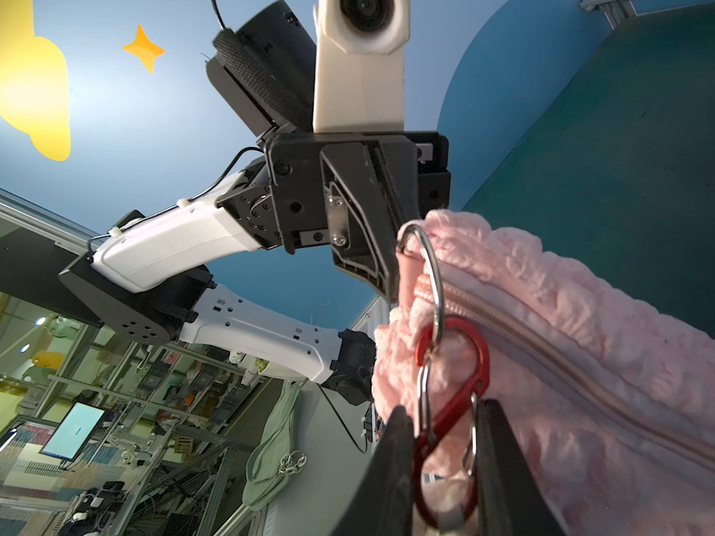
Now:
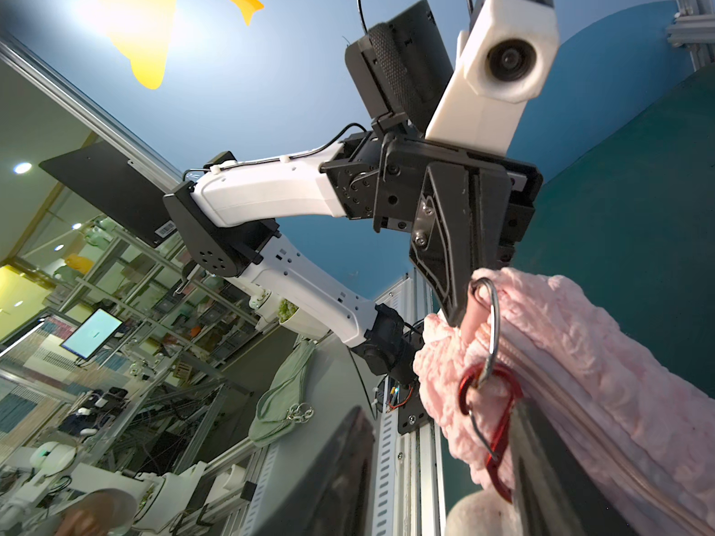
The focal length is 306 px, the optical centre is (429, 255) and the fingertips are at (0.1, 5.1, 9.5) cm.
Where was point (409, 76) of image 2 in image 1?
[282, 83]
